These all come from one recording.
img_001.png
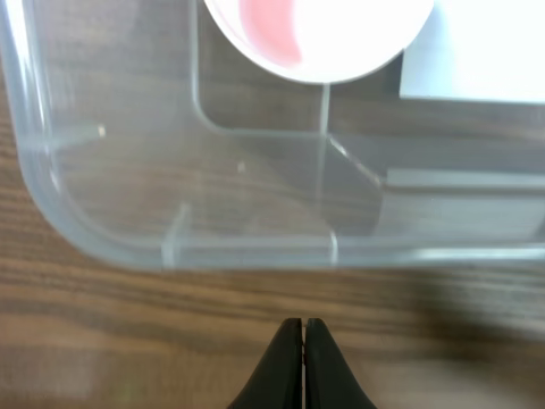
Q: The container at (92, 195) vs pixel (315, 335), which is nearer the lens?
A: Pixel (315, 335)
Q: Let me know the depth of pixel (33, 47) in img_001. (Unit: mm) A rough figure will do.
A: 203 mm
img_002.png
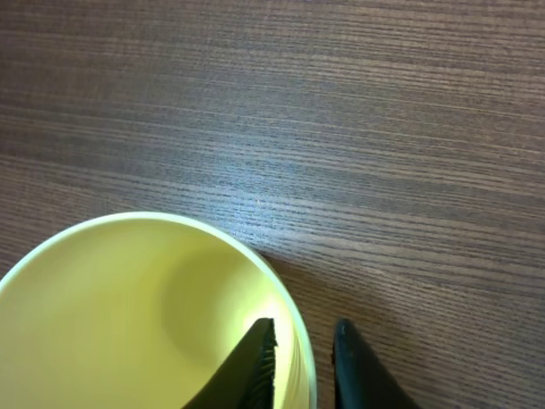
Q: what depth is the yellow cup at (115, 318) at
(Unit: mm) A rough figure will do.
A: 126 mm
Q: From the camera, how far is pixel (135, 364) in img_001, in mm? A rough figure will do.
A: 269 mm
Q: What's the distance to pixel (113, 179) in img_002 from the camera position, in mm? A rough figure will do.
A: 193 mm
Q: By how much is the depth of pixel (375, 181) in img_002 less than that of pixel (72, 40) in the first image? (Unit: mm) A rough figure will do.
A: 41 mm
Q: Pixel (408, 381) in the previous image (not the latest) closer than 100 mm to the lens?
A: No
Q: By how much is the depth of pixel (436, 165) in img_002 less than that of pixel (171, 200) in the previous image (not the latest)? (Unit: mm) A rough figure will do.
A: 75 mm
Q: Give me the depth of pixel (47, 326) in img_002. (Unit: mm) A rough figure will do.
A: 104 mm
